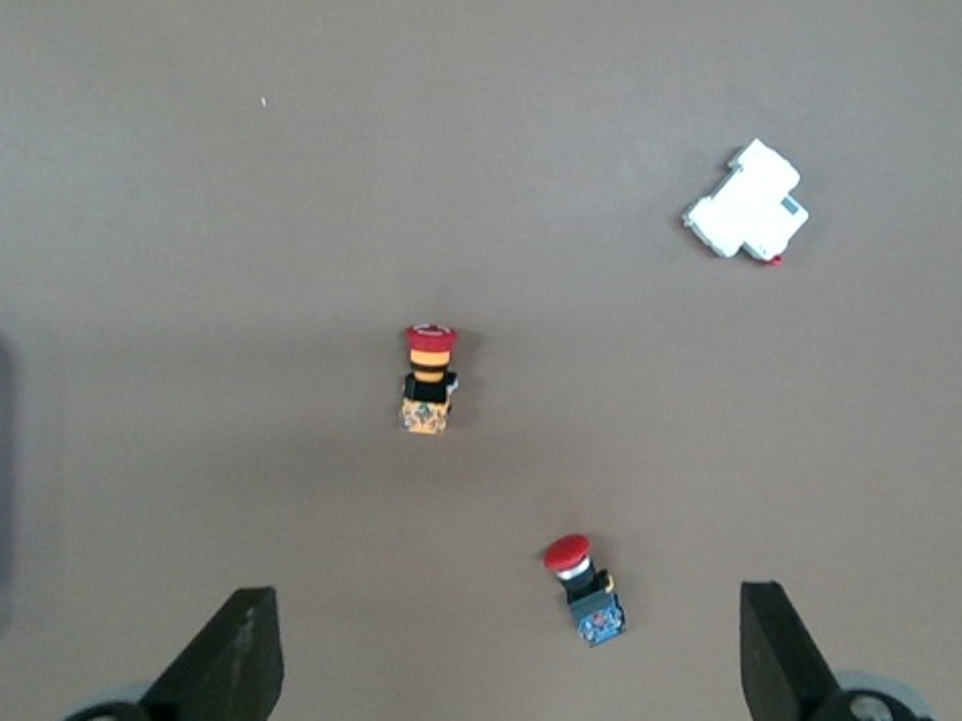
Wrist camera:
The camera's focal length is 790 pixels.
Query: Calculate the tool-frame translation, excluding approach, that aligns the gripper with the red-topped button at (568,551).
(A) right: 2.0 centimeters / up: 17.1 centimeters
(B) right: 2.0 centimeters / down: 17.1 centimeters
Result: (B) right: 2.0 centimeters / down: 17.1 centimeters
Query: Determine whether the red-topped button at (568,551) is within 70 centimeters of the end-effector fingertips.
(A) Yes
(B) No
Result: (A) Yes
